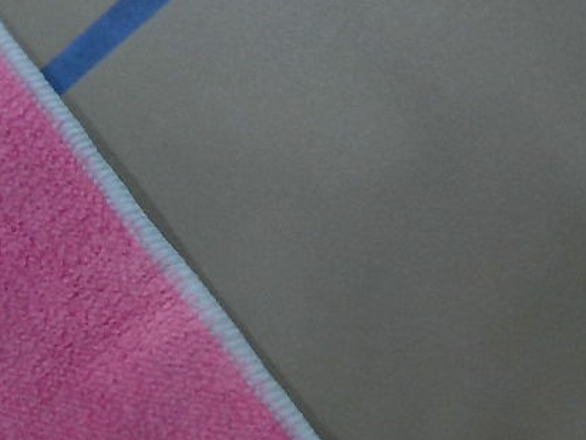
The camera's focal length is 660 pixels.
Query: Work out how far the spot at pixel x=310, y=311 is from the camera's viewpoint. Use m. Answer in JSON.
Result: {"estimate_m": 0.174}
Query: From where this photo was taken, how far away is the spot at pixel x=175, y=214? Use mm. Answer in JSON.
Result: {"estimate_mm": 183}
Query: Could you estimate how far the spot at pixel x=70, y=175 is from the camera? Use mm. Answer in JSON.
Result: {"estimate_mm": 189}
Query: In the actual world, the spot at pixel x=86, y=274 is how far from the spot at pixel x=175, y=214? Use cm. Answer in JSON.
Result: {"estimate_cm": 3.1}
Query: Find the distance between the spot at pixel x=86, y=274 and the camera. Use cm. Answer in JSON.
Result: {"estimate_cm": 18.5}
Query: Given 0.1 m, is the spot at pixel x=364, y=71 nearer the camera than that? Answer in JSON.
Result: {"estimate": false}
